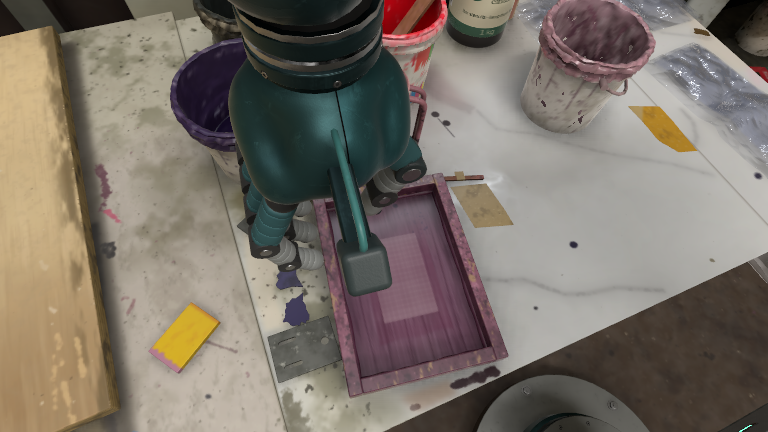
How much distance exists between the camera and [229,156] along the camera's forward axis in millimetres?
449

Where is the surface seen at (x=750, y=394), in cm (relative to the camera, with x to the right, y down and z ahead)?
(97.3, 47.4, 110.4)

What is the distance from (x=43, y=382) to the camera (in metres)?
0.39

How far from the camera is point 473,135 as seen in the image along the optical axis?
577mm

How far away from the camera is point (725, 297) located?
123.2cm

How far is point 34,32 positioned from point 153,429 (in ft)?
1.93

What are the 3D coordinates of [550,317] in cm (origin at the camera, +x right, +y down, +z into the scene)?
(18.4, 11.2, 45.9)

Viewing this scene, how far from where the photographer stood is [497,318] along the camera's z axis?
456mm

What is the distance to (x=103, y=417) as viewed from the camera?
392 millimetres

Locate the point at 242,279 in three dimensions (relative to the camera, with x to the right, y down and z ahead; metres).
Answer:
(-0.158, 0.071, 0.463)

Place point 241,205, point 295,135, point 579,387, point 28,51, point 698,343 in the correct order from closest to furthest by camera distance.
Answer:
point 295,135 → point 241,205 → point 28,51 → point 579,387 → point 698,343

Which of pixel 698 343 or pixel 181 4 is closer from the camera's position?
pixel 181 4

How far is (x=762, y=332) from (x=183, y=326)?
4.953ft

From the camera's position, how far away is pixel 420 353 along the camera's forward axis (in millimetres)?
425

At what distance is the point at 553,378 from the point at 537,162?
728 millimetres

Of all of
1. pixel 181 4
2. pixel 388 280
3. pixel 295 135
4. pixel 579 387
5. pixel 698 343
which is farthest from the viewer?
pixel 698 343

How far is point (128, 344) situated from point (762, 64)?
1.98 meters

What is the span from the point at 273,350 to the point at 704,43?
2.700 feet

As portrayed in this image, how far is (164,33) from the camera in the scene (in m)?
0.64

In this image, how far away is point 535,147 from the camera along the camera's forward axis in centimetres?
57.2

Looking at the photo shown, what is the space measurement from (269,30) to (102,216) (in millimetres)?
451

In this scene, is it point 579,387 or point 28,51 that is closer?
point 28,51

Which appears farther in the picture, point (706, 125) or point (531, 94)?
point (706, 125)
